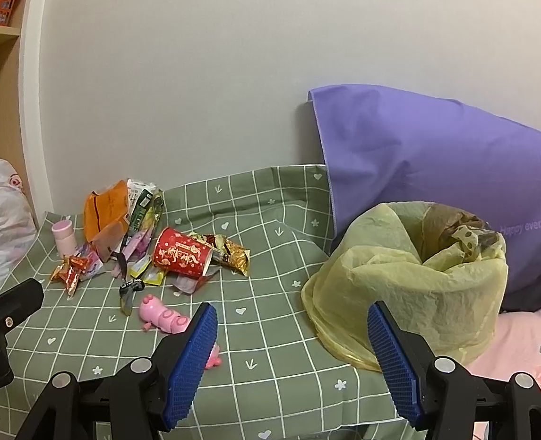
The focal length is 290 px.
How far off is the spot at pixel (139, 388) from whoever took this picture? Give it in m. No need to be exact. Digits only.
0.06
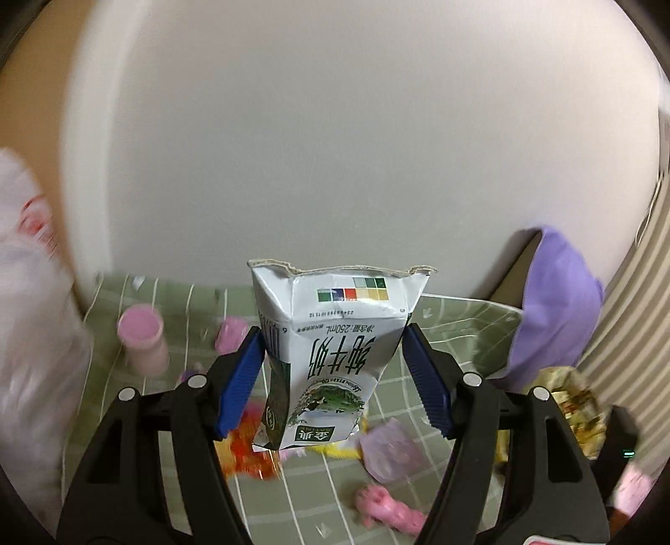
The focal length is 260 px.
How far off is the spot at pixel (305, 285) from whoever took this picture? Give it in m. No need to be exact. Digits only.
0.10
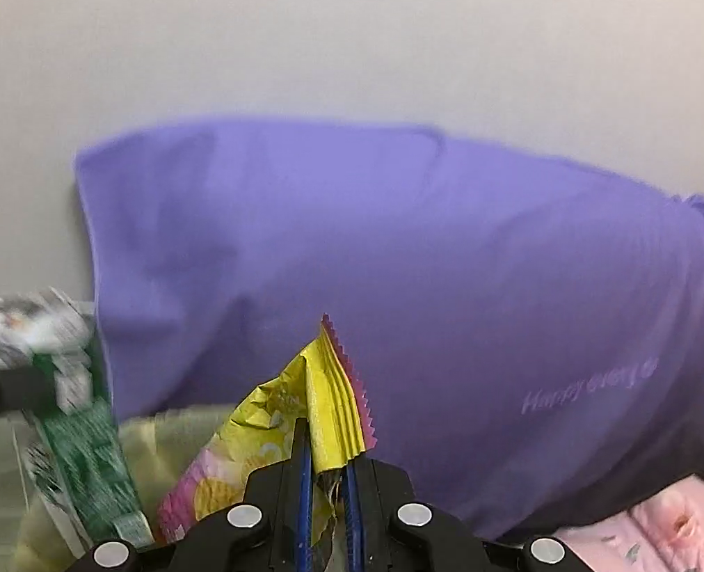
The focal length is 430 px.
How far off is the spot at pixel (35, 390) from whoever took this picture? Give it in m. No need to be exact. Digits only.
0.11
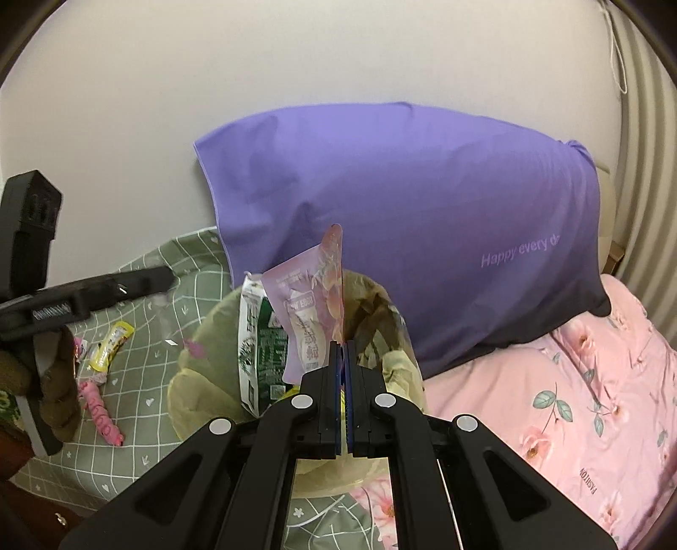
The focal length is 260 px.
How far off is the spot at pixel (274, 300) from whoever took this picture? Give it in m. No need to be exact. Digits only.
0.15
